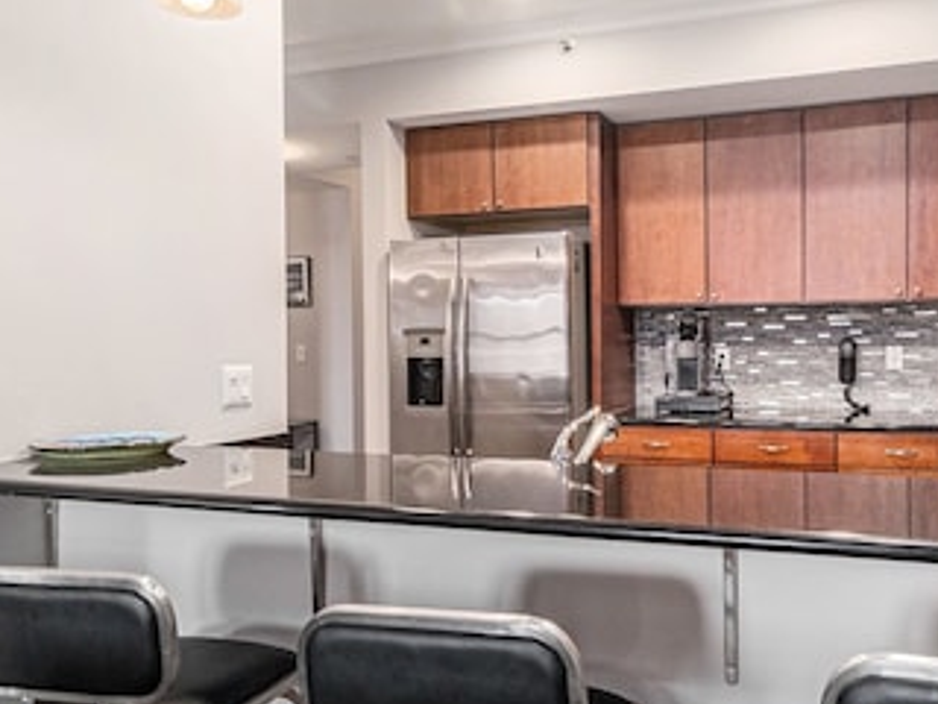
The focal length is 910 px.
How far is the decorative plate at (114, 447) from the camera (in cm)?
188.5
